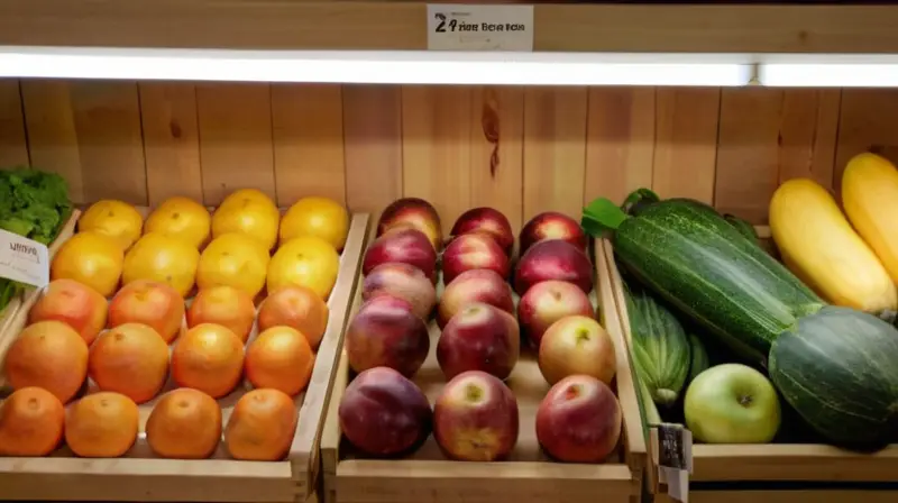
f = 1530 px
1. camera to the red apple @ (476,418) distance pls
(Unit: cm) A rough figure will do. Answer in JSON.
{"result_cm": 123}
2. How far from the camera would you say the green apple @ (732,405) is, in cm? A rough figure will do. Answer in JSON.
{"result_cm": 127}
3. Camera distance of the red and yellow apple @ (384,413), in cm? A rough figure will do. Answer in JSON.
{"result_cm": 124}
4. Give me the depth of the zucchini @ (707,272). (Unit: cm) A rough figure will do. Answer in JSON.
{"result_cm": 140}
5. Along the camera's depth axis, how much farther is the spot at (558,276) than the spot at (693,2), in cm? A rough figure will do. Answer in JSON.
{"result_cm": 28}
6. The spot at (369,344) vs the spot at (570,134), which is nearer the lens? Answer in JSON.
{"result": "spot at (369,344)"}
7. Can you measure the red and yellow apple @ (384,413) to the green apple @ (732,405), in cm? A rough figure will do. Answer in JSON.
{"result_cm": 29}
